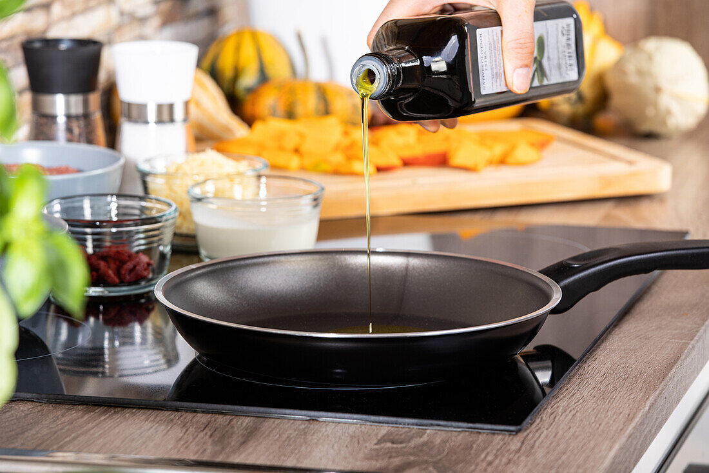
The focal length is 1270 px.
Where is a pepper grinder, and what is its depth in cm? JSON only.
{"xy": [153, 102], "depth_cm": 102.2}
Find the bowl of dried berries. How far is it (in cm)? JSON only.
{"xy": [120, 238], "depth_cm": 86.2}
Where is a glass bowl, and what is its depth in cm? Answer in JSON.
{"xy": [254, 215], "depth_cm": 91.7}
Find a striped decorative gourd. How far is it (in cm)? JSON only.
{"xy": [301, 100], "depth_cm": 133.9}
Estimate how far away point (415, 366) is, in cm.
68.2
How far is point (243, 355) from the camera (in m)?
0.69
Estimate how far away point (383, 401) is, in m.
0.69
